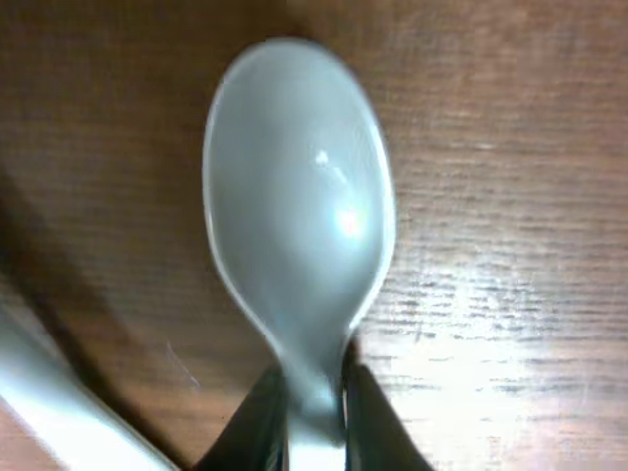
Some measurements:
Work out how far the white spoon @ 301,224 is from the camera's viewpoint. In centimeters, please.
about 8.4 centimeters
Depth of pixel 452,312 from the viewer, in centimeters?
about 9.4 centimeters
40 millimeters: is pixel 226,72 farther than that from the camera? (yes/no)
yes
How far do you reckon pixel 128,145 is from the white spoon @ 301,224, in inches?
about 1.4 inches
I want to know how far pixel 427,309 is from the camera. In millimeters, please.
about 94 millimeters
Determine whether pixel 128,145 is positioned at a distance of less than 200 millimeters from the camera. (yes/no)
yes
